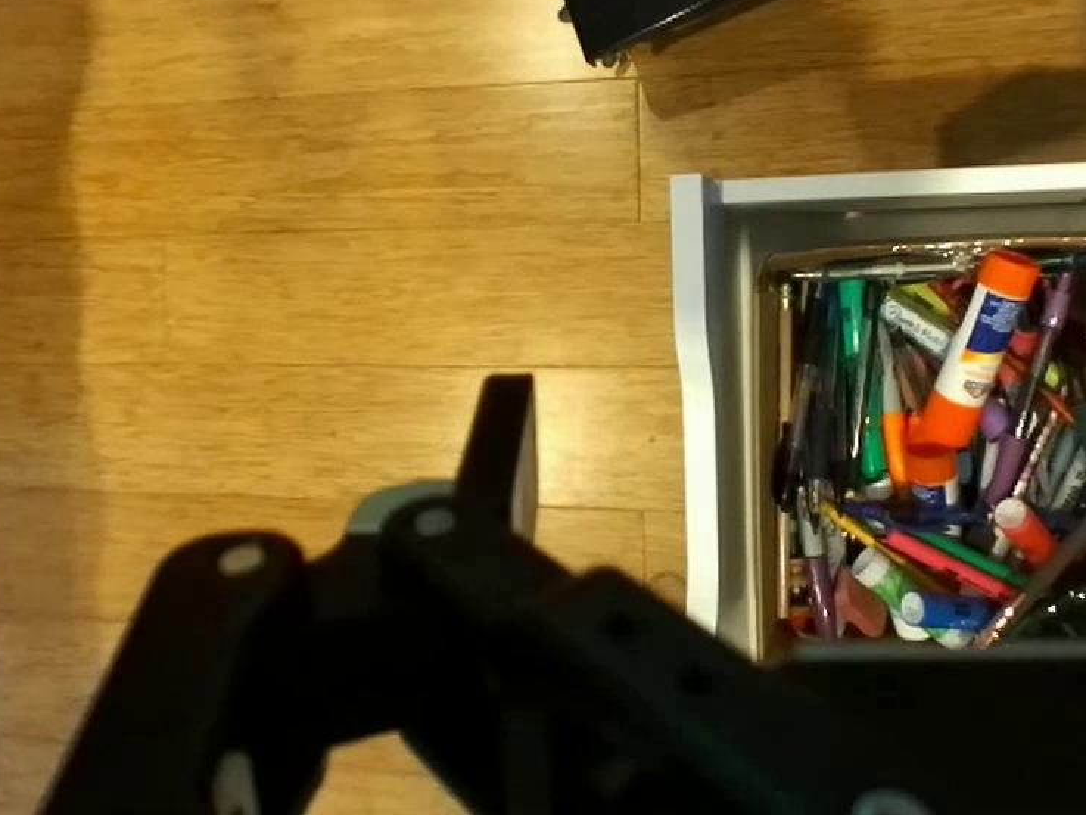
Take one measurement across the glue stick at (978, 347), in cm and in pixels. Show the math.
Real span ≈ 10.6 cm
Edges: (937, 444), (1018, 255)
Apparent span = sqrt((1018 - 937)^2 + (444 - 255)^2) = 206 px
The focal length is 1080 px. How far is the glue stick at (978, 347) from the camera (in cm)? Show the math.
Distance = focal length * real span / apparent span = 1080 * 10.6 / 206 = 55.6 cm
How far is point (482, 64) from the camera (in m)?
1.095
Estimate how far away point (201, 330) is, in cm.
117.9
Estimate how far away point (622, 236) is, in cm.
105.6
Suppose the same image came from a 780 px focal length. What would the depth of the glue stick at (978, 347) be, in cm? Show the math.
Distance = focal length * real span / apparent span = 780 * 10.6 / 206 = 40.1 cm
